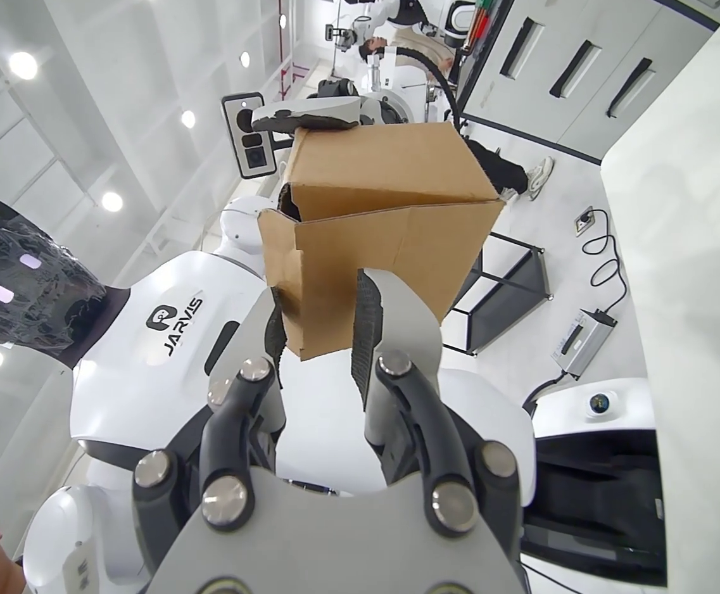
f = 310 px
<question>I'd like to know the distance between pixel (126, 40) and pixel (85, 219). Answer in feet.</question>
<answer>7.4</answer>
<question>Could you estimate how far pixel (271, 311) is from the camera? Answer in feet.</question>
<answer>0.4</answer>
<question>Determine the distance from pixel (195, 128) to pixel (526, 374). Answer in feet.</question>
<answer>17.7</answer>
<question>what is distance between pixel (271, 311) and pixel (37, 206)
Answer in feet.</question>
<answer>15.7</answer>
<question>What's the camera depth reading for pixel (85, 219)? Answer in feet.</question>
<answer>11.7</answer>
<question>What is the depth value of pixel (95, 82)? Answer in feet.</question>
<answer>10.7</answer>
